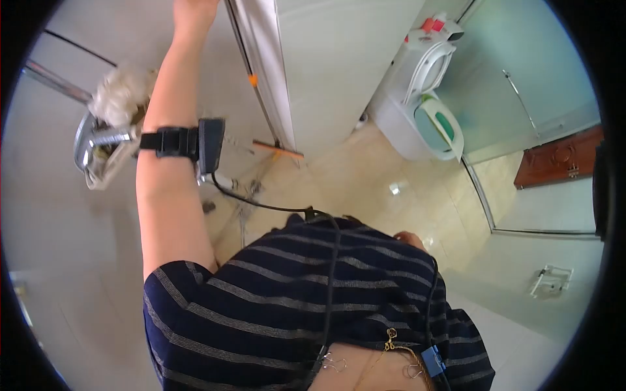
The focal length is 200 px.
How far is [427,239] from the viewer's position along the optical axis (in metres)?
1.382

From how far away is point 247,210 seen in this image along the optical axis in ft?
4.657

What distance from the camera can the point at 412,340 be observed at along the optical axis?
0.129 m

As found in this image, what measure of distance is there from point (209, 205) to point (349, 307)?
4.482ft

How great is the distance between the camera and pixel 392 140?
136.3 centimetres

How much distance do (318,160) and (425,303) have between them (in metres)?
1.254

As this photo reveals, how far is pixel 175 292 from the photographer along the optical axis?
0.419ft

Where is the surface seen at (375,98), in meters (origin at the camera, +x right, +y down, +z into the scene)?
(0.468, -0.609, 1.153)

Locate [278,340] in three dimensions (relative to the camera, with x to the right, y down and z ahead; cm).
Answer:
(-2.0, 12.1, 12.9)

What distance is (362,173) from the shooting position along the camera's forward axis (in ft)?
4.373

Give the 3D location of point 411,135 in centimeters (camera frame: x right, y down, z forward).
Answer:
(70.4, -36.3, 114.1)

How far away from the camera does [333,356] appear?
4.75 inches

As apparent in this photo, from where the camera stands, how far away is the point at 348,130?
1348mm

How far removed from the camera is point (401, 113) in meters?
1.059

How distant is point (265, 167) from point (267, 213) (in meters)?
0.337
